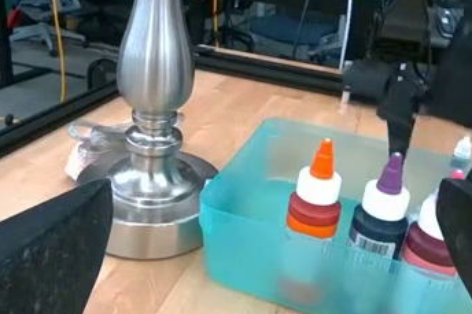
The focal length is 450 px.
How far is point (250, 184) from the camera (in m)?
0.426
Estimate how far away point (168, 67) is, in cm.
32.2
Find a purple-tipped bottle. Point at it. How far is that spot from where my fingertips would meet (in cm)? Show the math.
Where the fingertips would meet: pixel (278, 202), depth ≈ 11.0 cm
Purple-tipped bottle: pixel (378, 231), depth ≈ 28.2 cm
Forward = object depth - fingertip depth = 28.2 - 11.0 = 17.2 cm
Right of the fingertips ≈ 8.0 cm
Down from the fingertips ≈ 4.8 cm
Distance = √(forward² + right² + down²) = √(17.2² + 8.0² + 4.8²) = 19.6 cm
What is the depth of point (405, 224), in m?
0.288
